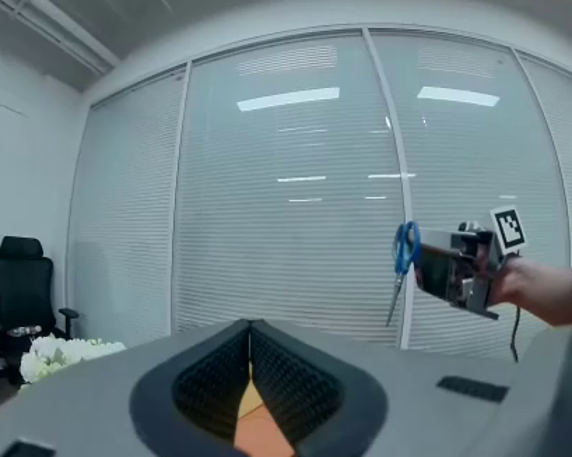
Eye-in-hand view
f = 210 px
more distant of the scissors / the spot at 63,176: The spot at 63,176
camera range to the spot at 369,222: 0.887 meters
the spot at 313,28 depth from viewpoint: 0.971 meters
